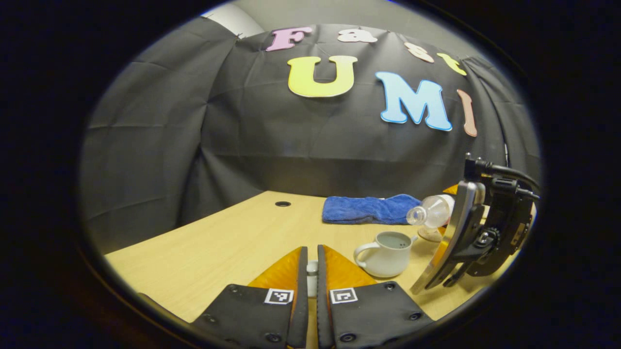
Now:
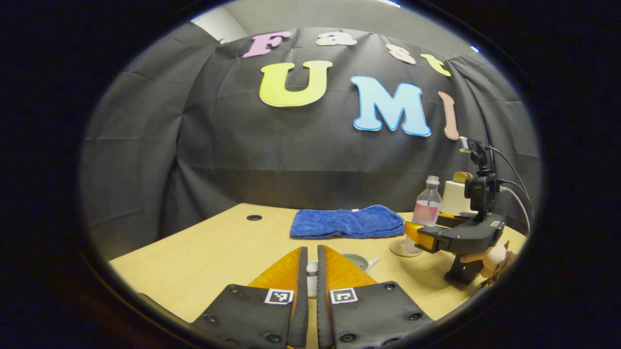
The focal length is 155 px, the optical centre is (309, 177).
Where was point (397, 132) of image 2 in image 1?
[421, 125]
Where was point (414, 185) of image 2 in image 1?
[437, 177]
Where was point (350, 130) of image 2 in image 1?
[377, 121]
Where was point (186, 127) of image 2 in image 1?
[211, 116]
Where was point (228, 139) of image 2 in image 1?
[257, 127]
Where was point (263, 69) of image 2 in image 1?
[289, 61]
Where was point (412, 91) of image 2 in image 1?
[433, 88]
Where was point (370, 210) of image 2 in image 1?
[396, 198]
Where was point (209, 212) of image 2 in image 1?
[234, 199]
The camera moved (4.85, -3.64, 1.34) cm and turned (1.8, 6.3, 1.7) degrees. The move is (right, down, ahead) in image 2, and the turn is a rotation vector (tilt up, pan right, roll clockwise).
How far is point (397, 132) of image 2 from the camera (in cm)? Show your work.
In image 1: (421, 125)
Lens distortion: too large to triangulate
Estimated depth ≈ 57.3 cm
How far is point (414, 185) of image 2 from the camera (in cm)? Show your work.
In image 1: (437, 177)
Lens distortion: too large to triangulate
Estimated depth ≈ 58.8 cm
